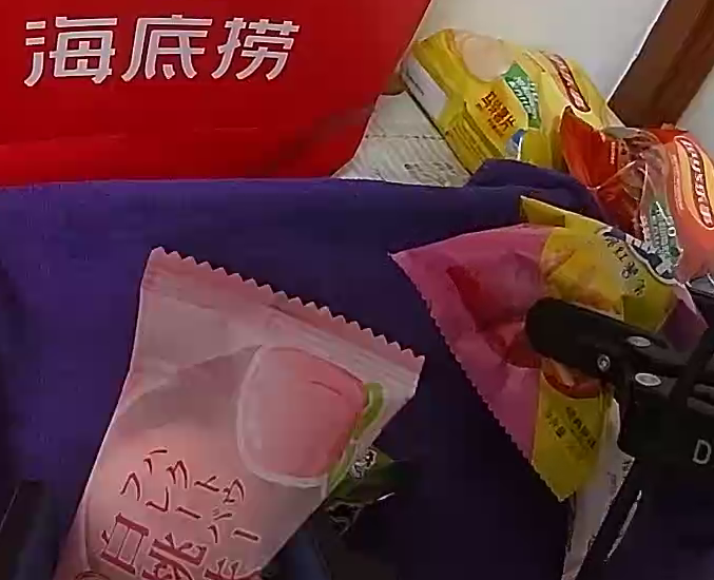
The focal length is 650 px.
How far away does the spot at <23, 4> sit from the point where this was shot?
=> 6.3 in
What's the distance to the spot at <335, 307> from the camera position?
=> 10.7 in
Depth-wise, which is further back, the spot at <437, 231> or the spot at <66, 433>?
=> the spot at <437, 231>
If I'm looking through this camera, how far away is the spot at <36, 346>?
=> 8.0 in
What's the z-distance of the spot at <118, 129> from the camera?
=> 8.7 in
the depth at the spot at <195, 75>?
=> 8.6 in
how far is the spot at <437, 231> from the spot at <118, 129> in real life
=> 6.1 in
How long would a straight line from the spot at <335, 307> to the spot at <195, 75> be?
=> 4.3 in
